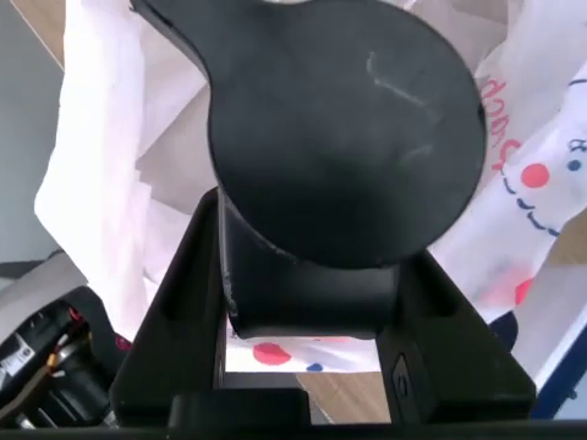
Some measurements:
From the camera, how far is the spot at (40, 137) in inches?
=> The camera sees the spot at (40, 137) at a depth of 34.2 inches.
In terms of distance from the camera, by what margin does the spot at (547, 181) exceed the spot at (80, 187) in inches?
=> The extra depth of the spot at (547, 181) over the spot at (80, 187) is 1.9 inches.
Using depth, how far is the spot at (40, 137) from the spot at (80, 187) in inches?
=> Measured point to point, the spot at (40, 137) and the spot at (80, 187) are 34.8 inches apart.
What's the camera depth reading for the spot at (9, 116) in inches?
=> In camera coordinates, the spot at (9, 116) has a depth of 34.3 inches.
how far away is the spot at (576, 132) from the camera in this shot
(Unit: inches)
=> The spot at (576, 132) appears at a camera distance of 7.9 inches.
